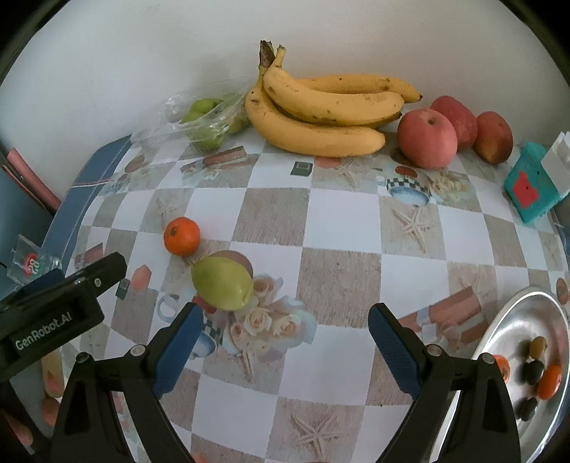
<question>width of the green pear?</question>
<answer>~3.8 cm.</answer>
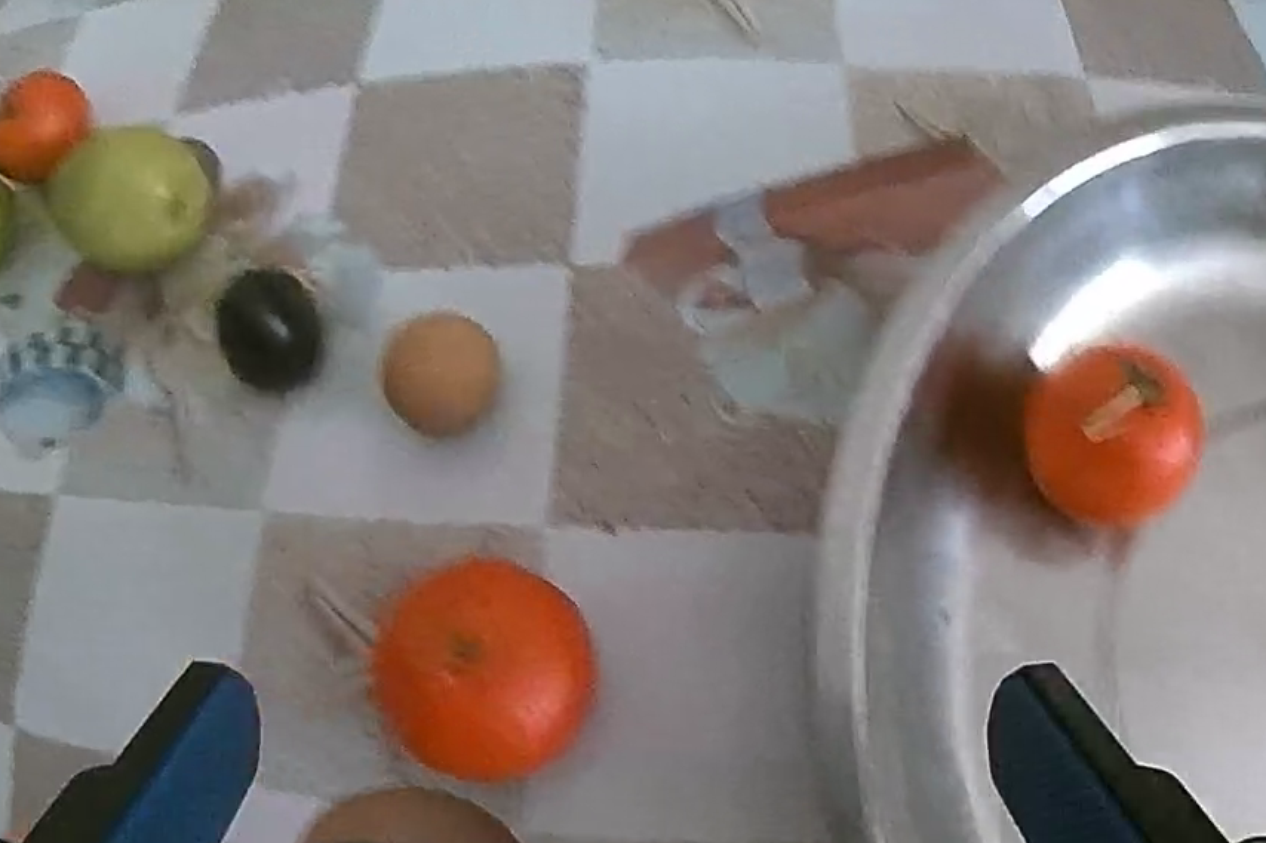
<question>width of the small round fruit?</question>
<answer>~2.6 cm.</answer>
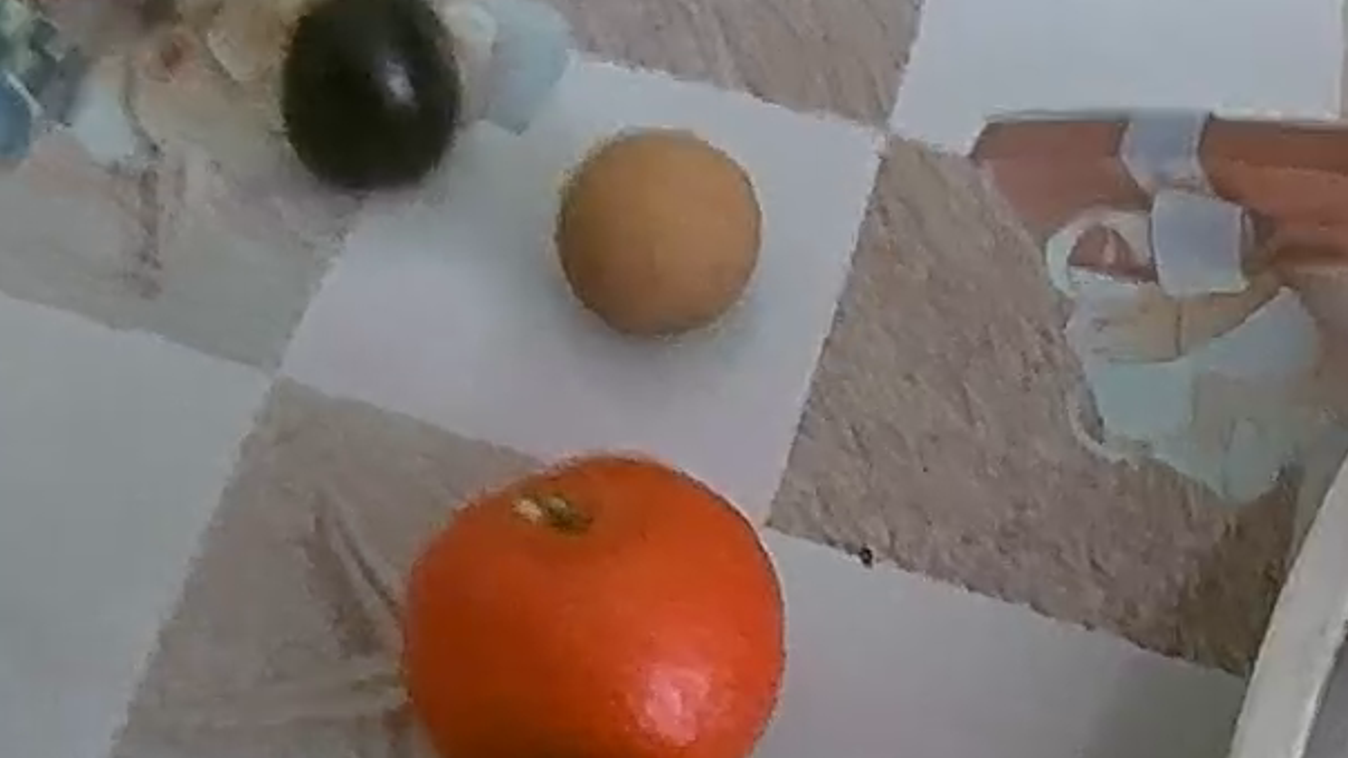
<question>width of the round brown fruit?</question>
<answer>~2.5 cm.</answer>
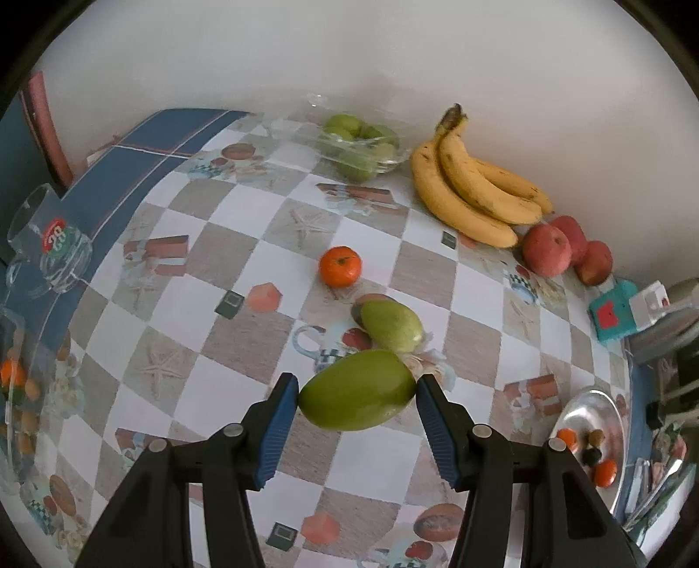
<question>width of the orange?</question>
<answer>~3.7 cm.</answer>
